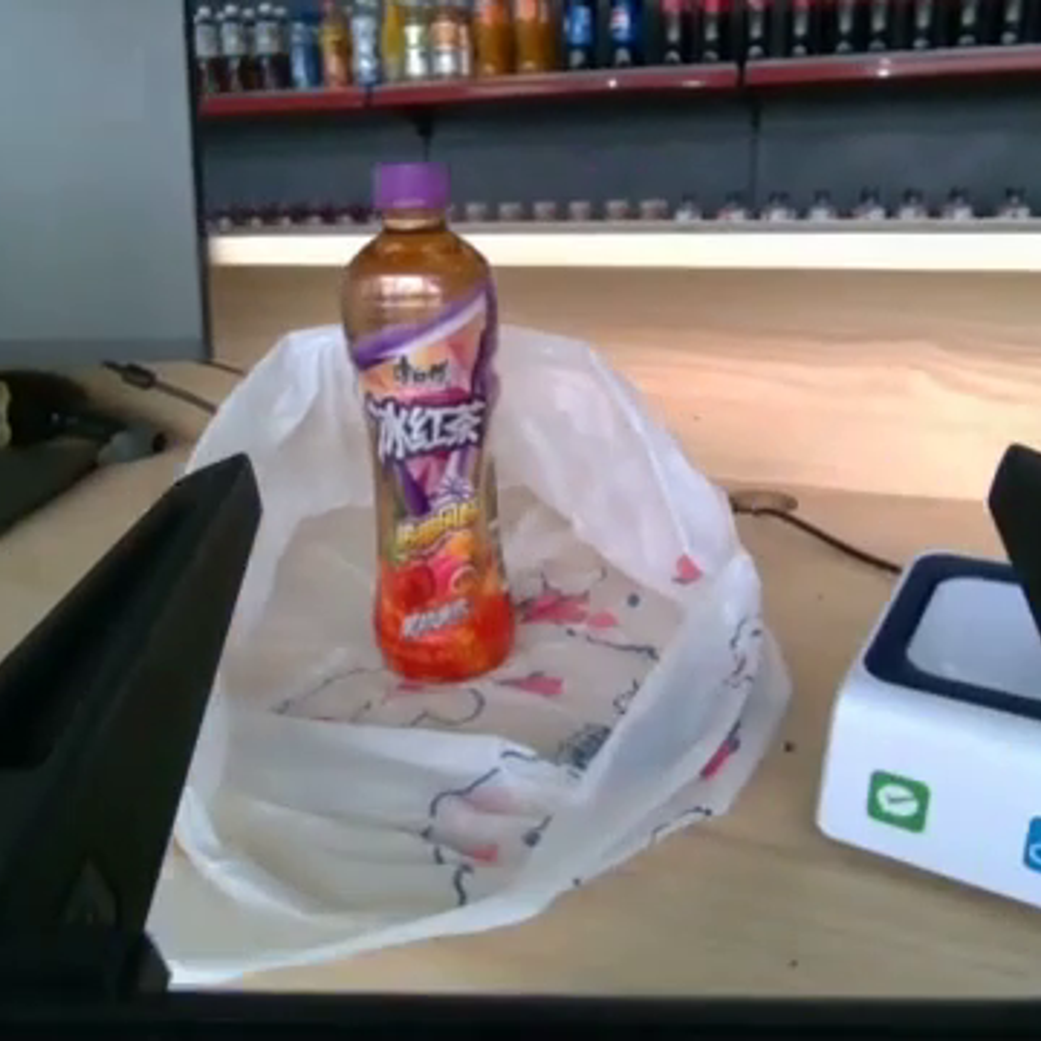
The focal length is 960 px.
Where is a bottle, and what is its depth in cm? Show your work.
Pixel: (429, 435)
Endpoints: (411, 167), (439, 681)
Size in pixels = √((439 − 411)² + (681 − 167)²) = 515 px
Real size ≈ 21.8 cm
Depth = focal length × real size ÷ size in pixels = 960 × 21.8 ÷ 515 = 40.6 cm
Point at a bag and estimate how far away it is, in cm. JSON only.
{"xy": [597, 782], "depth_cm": 33.0}
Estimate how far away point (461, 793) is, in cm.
34.7
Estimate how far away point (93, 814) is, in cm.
7.5
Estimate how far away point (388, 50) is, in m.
1.918
